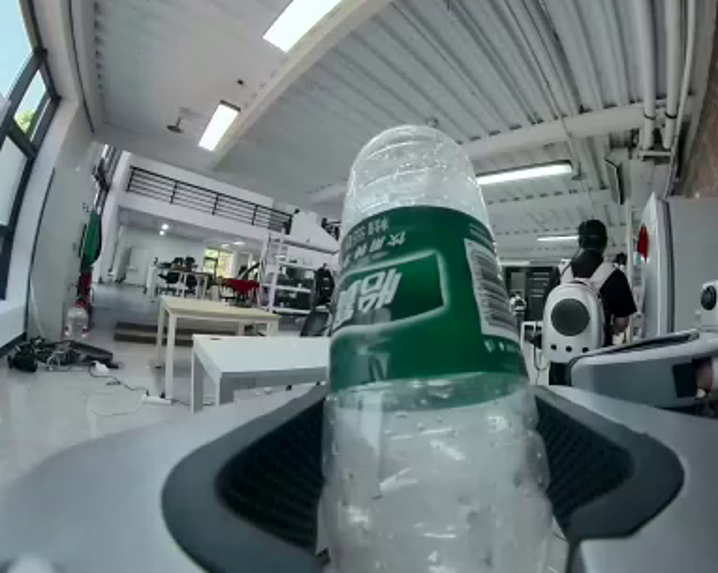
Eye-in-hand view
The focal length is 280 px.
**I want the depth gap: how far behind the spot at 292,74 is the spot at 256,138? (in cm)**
151 cm

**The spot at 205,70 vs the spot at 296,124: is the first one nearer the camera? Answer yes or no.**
yes

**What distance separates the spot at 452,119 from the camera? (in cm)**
235 cm

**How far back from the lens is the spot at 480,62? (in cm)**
158 cm

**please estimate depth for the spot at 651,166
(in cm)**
165 cm

